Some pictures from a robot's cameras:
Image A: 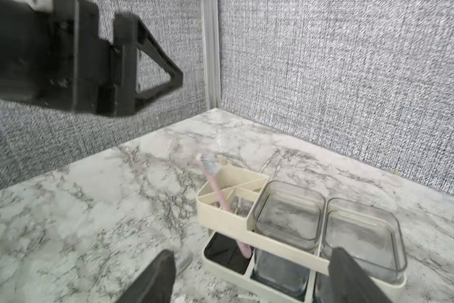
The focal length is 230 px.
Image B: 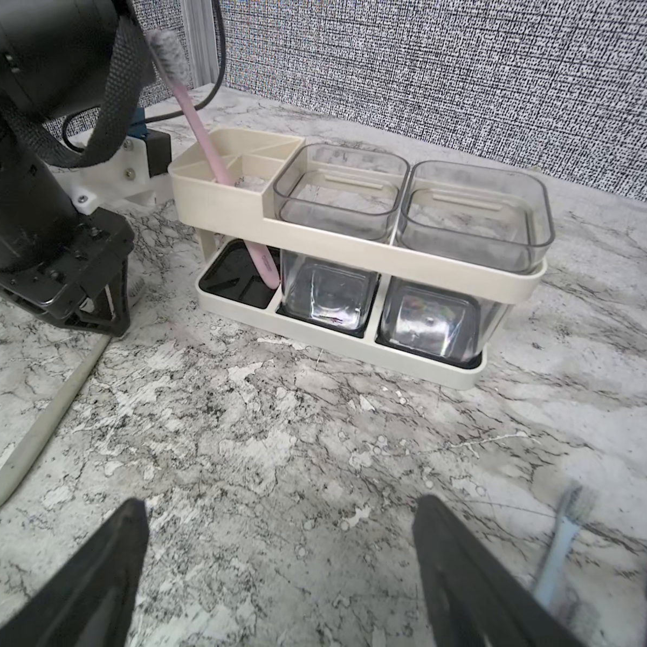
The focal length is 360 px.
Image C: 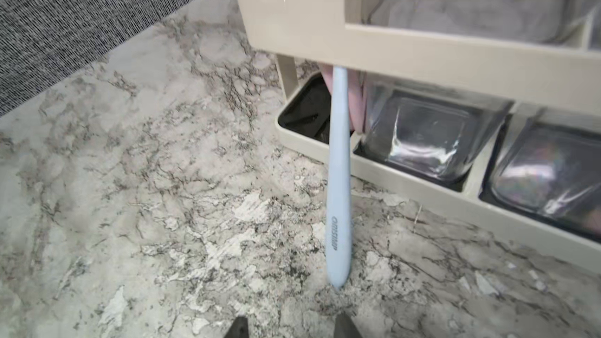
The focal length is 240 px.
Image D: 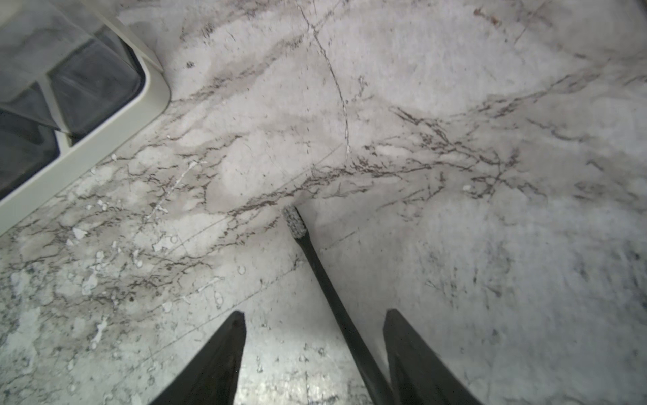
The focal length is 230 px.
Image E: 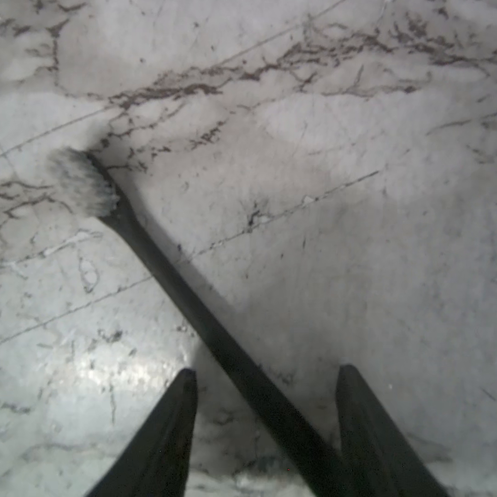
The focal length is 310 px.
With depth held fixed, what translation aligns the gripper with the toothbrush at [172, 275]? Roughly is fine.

left: 30 mm, up: 30 mm

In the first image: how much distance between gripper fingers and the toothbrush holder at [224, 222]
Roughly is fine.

175 mm

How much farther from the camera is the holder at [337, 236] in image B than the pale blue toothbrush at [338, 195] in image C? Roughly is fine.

85 mm

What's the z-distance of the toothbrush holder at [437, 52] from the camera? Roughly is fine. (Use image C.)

86 mm

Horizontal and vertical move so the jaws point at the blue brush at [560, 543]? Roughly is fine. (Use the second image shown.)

right: 146 mm, down: 97 mm

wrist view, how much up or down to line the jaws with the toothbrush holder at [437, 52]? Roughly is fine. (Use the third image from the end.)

up: 93 mm

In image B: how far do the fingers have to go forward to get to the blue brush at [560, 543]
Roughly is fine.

58 mm

